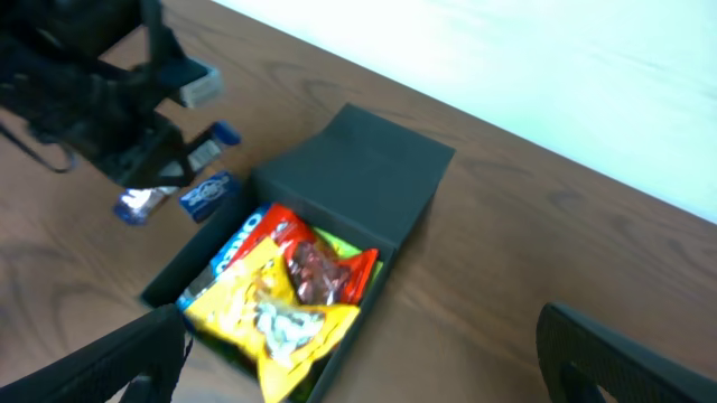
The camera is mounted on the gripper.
How far is the spot at pixel (660,263) from me, looking through this camera?
=> 48.5 centimeters
What is the distance between the spot at pixel (294,315) and the spot at pixel (660,263), measured point to point?
=> 49.0 centimeters
The spot at pixel (543,228) or the spot at pixel (294,315), which one's closer?
=> The spot at pixel (294,315)
Camera-to-spot at pixel (694,84) range?
=> 46.3 centimeters
Give the 3D distance separating the spot at pixel (694,84) and the spot at pixel (519,166).
=> 22.8 centimeters
What is the direct line distance between the spot at pixel (92,245) and the spot at pixel (543,228)?
=> 60.2 centimeters
